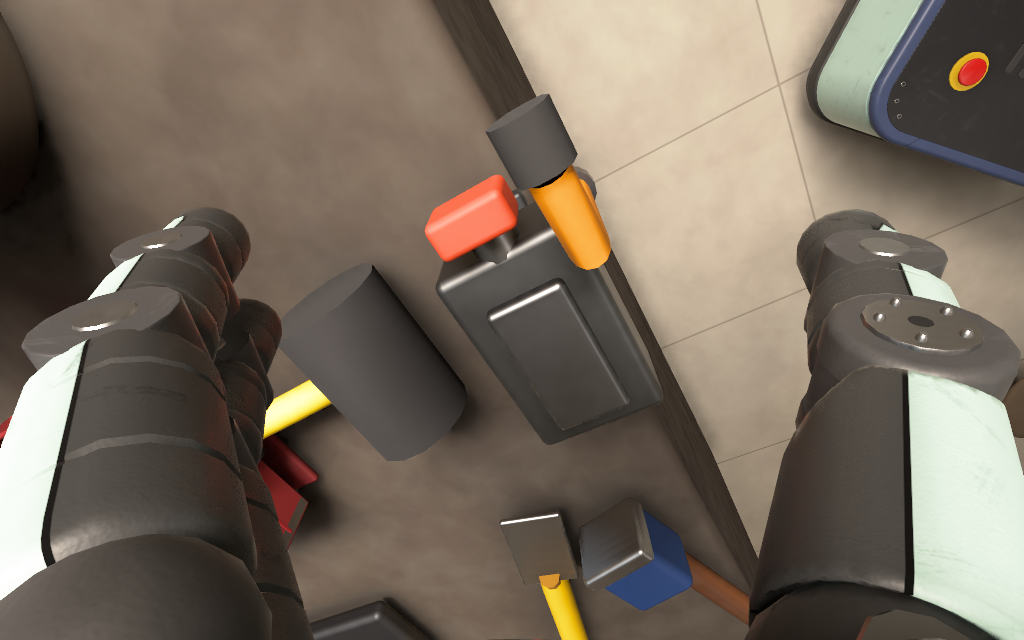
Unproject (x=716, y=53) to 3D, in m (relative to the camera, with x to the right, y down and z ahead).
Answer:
(0.367, -0.479, 0.906)

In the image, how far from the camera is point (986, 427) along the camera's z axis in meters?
0.068

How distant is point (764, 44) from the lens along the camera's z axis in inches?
35.33

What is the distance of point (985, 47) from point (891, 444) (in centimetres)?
91.7

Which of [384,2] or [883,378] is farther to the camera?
[384,2]

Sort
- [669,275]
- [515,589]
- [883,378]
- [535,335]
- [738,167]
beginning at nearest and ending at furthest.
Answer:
[883,378]
[535,335]
[515,589]
[738,167]
[669,275]

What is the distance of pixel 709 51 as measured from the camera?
2.968 feet

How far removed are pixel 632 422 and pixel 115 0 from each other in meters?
0.422

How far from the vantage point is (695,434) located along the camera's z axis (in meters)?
0.925

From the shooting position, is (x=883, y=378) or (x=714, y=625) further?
(x=714, y=625)

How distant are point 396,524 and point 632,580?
221 mm

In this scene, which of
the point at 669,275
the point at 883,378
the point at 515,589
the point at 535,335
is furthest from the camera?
the point at 669,275

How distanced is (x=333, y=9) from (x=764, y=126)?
93.4 centimetres

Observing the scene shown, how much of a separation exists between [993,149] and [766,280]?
45.0 cm

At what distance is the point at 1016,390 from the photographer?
1.201 m

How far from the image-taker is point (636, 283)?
3.759ft

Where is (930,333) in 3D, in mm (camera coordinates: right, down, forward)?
(68, 2, 82)

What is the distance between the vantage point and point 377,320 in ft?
0.977

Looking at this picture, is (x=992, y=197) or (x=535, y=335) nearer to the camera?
(x=535, y=335)

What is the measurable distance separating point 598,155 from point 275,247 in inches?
31.22

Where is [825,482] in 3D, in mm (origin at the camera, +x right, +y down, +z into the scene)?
(40, 21, 65)

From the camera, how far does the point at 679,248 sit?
1100 millimetres

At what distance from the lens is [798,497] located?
0.066 meters
